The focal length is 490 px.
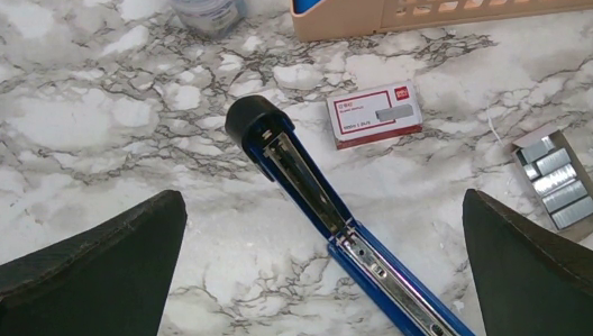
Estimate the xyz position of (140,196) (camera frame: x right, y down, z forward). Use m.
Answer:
(-0.117, 0.021, 0.385)

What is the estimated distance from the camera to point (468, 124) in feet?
1.219

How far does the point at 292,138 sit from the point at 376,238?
0.447 ft

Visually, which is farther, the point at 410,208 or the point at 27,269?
the point at 410,208

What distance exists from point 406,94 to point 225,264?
0.185 metres

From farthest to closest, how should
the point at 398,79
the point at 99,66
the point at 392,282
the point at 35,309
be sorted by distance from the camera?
the point at 99,66
the point at 398,79
the point at 392,282
the point at 35,309

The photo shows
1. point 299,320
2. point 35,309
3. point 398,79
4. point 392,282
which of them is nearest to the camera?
point 35,309

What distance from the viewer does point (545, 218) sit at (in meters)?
0.353

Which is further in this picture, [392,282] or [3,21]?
[3,21]

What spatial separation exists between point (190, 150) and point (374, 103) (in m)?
0.147

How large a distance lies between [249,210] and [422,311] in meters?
0.145

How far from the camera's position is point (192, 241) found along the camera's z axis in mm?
375

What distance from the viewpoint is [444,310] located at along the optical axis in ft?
1.083

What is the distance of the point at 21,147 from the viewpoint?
40.2 centimetres

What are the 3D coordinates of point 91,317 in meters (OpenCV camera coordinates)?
(-0.039, 0.028, 0.099)

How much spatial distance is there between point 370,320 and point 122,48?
29.2 cm

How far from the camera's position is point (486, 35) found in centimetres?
38.4

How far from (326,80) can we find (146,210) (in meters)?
0.282

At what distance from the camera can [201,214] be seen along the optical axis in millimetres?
378

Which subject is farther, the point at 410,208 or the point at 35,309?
the point at 410,208

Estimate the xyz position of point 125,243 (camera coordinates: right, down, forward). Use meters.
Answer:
(-0.037, 0.016, 0.112)

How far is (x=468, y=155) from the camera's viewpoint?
0.367m

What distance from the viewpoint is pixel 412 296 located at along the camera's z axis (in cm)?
32.8
